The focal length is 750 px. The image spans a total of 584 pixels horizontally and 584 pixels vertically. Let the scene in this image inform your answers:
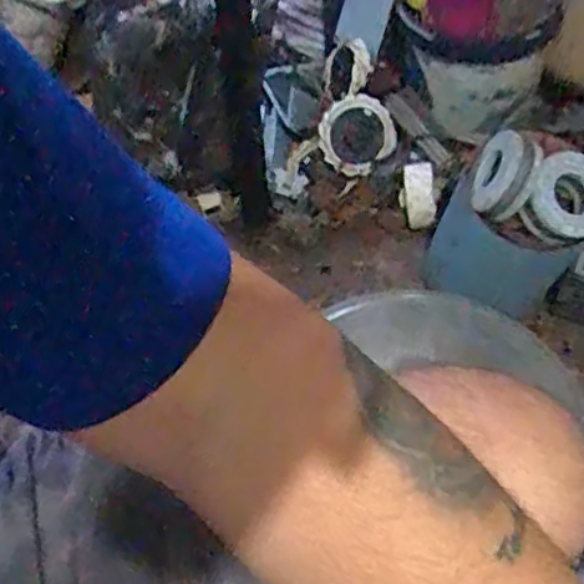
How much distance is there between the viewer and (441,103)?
107.9cm

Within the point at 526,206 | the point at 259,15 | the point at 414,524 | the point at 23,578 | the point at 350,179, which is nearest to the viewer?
the point at 414,524

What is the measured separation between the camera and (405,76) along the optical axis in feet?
3.501

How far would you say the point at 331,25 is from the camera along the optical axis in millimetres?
1139

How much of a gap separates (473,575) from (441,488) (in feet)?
0.104

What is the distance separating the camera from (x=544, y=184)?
0.813 metres

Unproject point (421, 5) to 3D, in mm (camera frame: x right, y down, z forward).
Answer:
(174, -382, 1022)

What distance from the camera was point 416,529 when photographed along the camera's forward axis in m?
0.247

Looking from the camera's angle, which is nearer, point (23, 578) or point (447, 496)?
point (447, 496)

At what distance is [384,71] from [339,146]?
0.417 ft

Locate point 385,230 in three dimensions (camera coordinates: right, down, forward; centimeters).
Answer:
(13.4, -8.7, 107.6)

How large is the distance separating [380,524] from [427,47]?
2.944ft

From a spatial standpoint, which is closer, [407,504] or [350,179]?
[407,504]

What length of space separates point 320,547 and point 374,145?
87.0 centimetres

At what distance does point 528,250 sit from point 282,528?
69.6cm

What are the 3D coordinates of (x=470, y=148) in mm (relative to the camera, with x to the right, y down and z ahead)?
(260, -208, 1100)

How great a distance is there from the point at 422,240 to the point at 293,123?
9.98 inches

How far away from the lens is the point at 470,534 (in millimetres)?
255

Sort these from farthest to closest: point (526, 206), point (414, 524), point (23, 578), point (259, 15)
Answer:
point (259, 15) > point (526, 206) > point (23, 578) > point (414, 524)

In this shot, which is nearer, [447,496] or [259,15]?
[447,496]

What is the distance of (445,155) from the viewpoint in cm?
110.4

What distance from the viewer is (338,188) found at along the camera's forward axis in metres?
1.091

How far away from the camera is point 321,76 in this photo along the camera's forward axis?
3.742 ft
